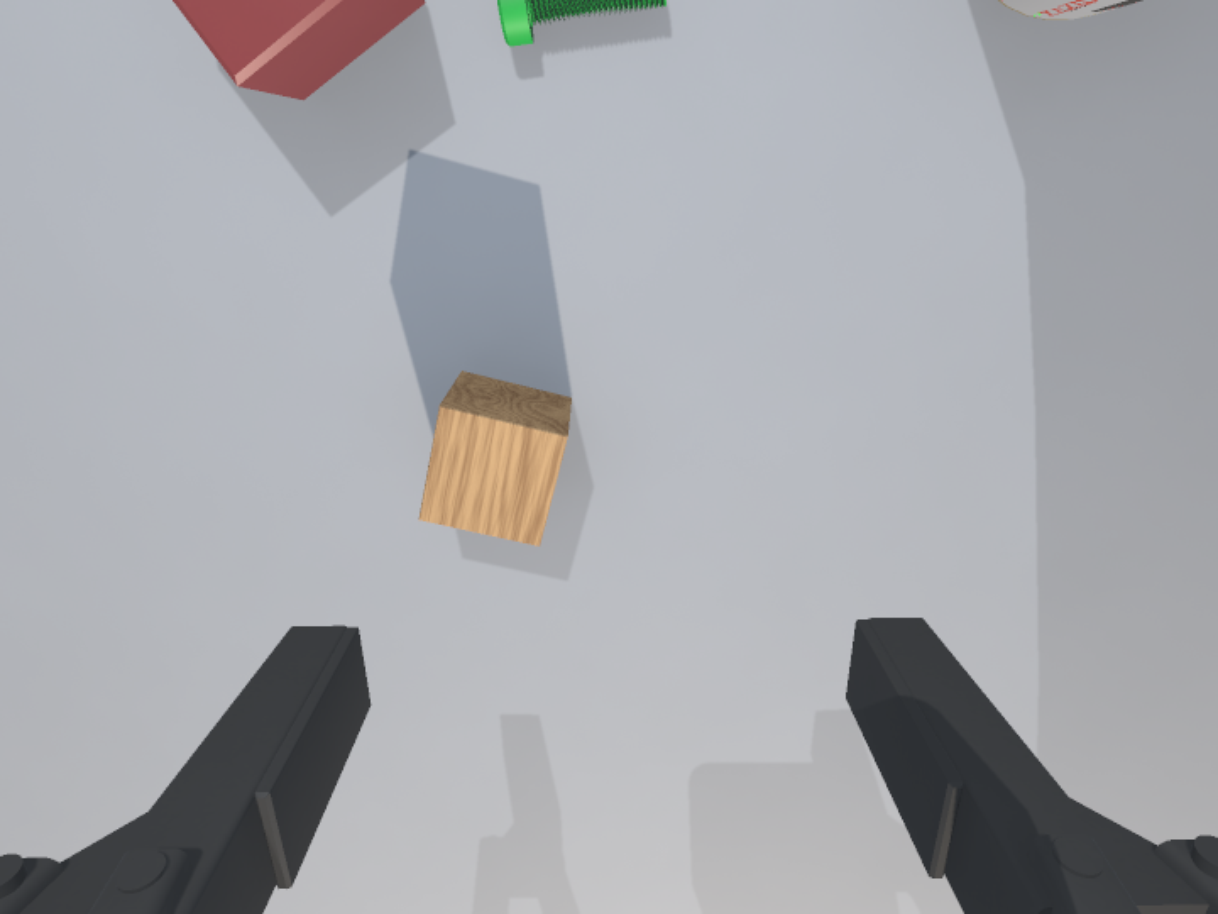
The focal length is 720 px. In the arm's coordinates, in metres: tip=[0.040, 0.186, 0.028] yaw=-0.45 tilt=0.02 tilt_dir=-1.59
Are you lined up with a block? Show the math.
Block: pixel (496, 457)
Where the gripper would land: (602, 432)
Error right in the image ≈ -0.029 m
Error up in the image ≈ 0.006 m (measured in the arm's xy plane; from this camera angle, the point appears below the landing spot)
Image right, in the arm's axes = (cos(yaw), sin(yaw)) = (cos(-0.45), sin(-0.45)) = (0.900, -0.435)
Image up, in the arm's axes = (-sin(yaw), cos(yaw)) = (0.435, 0.900)
Move = error right × image right + error up × image up = -0.029 × (0.900, -0.435) + 0.006 × (0.435, 0.900) = (-0.023, 0.018) m
Goal = tip + move = (0.040, 0.186) + (-0.023, 0.018) = (0.017, 0.204) m
Length of the move = √((-0.023)² + 0.018²) = 0.029 m
Lined up (within 0.02 m)? 0.029 ≥ 0.02, so no
